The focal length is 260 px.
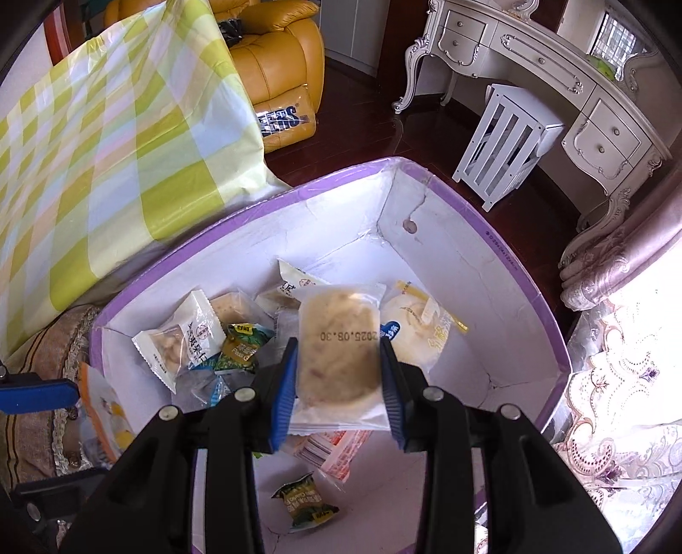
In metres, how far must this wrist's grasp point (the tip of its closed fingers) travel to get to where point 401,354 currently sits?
0.096

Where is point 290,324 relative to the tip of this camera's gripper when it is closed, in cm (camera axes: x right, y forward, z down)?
(-4.2, 8.2, 0.0)

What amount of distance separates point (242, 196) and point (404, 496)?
0.274 m

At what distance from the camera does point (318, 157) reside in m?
1.021

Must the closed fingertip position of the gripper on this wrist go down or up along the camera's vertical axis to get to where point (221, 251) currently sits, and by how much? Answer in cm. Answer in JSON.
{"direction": "up", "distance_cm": 5.9}

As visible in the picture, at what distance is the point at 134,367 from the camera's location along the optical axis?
168 mm

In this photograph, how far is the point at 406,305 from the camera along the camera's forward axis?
230mm

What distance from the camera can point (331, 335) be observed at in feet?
0.382

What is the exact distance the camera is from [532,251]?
91.5cm

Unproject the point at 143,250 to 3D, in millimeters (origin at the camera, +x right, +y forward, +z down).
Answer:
(-139, 147, -21)

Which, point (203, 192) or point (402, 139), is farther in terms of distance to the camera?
point (402, 139)

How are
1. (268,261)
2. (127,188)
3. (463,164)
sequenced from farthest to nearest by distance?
(463,164) → (268,261) → (127,188)

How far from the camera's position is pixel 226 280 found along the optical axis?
220 millimetres

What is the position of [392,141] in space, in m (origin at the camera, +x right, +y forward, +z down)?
(0.251, 1.119, -0.670)

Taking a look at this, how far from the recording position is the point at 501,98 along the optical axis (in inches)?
23.83

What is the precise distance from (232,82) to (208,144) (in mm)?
58

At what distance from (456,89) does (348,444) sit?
1863 mm

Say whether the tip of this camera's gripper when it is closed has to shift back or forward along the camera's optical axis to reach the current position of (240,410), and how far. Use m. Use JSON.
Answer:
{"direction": "back", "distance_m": 0.060}

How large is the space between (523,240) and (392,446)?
3.569 ft

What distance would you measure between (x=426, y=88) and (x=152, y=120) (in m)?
1.602

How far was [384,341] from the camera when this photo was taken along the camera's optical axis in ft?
0.367

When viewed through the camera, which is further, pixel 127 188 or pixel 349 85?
pixel 349 85

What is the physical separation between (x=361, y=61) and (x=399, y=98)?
0.596m

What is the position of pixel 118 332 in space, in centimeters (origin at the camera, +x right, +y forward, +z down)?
(-18.5, 15.8, 4.3)

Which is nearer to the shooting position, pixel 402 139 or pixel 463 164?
pixel 463 164

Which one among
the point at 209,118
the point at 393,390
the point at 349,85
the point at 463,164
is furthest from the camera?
the point at 349,85

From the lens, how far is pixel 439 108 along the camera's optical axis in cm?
135.5
